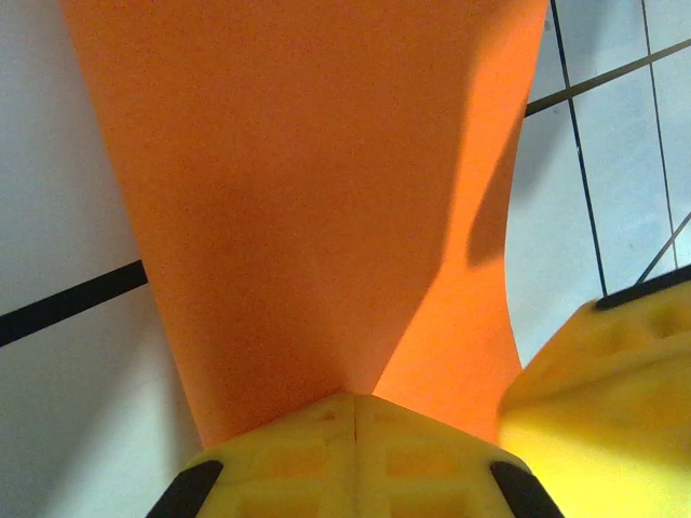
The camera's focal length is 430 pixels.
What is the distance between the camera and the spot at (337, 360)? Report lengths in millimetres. About 93 millimetres
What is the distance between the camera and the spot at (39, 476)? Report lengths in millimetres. About 62 millimetres
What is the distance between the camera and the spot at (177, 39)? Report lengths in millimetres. About 67 millimetres
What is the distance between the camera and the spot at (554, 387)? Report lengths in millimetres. About 88 millimetres
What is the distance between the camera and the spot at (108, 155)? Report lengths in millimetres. About 67 millimetres
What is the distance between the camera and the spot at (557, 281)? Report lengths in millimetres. About 159 millimetres
